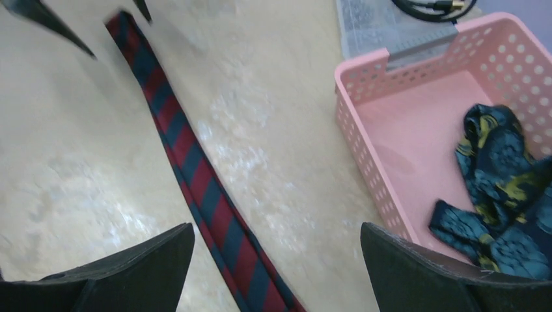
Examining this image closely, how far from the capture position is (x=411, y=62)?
315 mm

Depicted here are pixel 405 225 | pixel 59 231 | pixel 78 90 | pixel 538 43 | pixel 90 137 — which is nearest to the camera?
pixel 405 225

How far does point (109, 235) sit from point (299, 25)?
0.381 metres

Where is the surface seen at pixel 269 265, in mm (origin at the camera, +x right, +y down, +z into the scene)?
(-13, 115, 305)

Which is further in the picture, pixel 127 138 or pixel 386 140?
pixel 127 138

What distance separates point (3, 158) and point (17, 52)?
0.185 metres

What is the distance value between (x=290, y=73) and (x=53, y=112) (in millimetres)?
341

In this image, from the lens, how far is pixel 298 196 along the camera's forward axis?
1.086 ft

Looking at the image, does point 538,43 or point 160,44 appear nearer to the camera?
point 538,43

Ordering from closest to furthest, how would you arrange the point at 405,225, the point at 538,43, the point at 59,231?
the point at 405,225 < the point at 538,43 < the point at 59,231

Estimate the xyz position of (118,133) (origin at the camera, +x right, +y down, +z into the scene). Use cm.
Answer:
(-21.8, -3.5, 37.7)

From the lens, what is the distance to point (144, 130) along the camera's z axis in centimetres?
37.6

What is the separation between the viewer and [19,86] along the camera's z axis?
0.417 metres

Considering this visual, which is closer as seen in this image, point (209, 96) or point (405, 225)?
point (405, 225)

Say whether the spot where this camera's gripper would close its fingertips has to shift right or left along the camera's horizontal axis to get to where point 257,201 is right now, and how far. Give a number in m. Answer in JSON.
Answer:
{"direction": "left", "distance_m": 0.025}

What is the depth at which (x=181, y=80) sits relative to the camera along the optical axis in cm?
39.9

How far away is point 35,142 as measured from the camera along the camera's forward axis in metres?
0.382

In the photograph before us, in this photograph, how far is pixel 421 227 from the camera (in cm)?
30.9

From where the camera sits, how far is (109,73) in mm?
413

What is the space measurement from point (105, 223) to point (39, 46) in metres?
0.327

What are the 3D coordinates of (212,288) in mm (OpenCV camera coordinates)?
(-74, 140, 303)

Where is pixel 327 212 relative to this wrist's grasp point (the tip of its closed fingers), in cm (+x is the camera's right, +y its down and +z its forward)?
(5.5, 2.5, 17.6)

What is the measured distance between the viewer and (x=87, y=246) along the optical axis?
32.8 cm

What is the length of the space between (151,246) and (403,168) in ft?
0.982

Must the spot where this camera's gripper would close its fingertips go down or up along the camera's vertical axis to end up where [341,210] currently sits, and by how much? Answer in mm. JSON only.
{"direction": "down", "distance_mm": 22}

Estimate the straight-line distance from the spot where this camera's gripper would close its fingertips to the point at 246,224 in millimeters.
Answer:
184

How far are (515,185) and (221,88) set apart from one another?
1.175 ft
